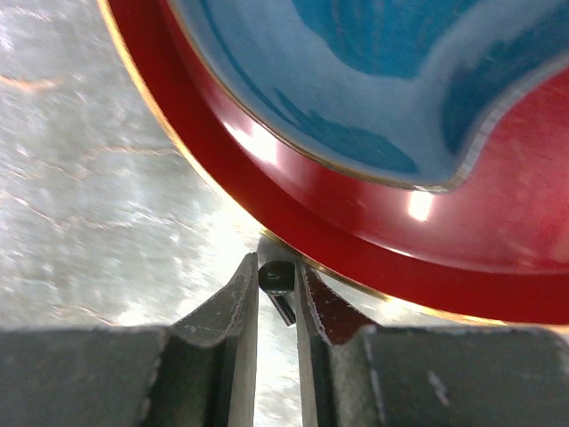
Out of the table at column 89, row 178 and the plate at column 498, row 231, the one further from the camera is the table.
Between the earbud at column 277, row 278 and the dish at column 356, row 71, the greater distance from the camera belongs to the earbud.
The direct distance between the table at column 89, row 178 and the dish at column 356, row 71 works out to 130 millimetres.
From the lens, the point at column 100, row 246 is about 172 millimetres away.
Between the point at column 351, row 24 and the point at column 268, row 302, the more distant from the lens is the point at column 268, row 302.
